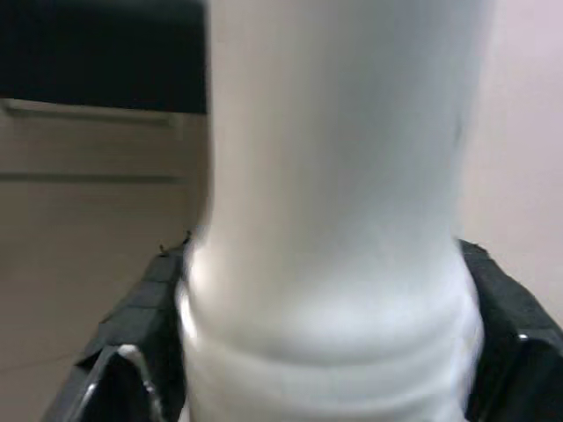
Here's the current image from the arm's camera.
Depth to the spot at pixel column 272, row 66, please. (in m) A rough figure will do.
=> about 0.07 meters
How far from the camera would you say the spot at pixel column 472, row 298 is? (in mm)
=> about 67 millimeters
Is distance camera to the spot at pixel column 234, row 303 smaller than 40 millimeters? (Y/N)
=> N
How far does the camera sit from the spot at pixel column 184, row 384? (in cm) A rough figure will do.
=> about 7 centimeters
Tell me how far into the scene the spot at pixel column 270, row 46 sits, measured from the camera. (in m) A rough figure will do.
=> about 0.07 meters
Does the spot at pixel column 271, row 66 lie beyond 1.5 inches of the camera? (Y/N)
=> Y
